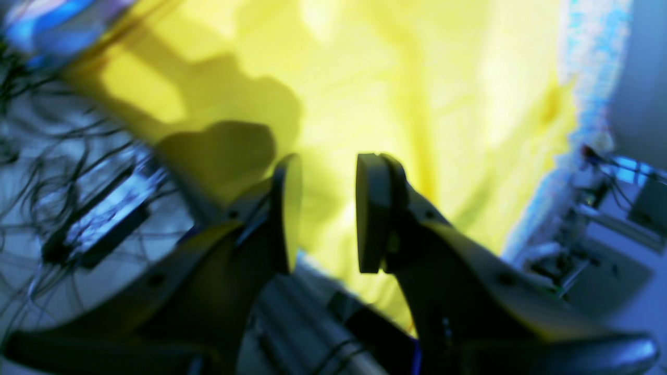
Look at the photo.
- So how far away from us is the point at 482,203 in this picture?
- 393 mm.
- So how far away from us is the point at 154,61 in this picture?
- 103 mm.
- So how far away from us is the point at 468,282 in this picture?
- 63 mm.
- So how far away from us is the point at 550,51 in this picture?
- 331 mm.
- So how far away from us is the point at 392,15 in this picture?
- 165 mm.
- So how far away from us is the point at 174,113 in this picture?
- 114 mm.
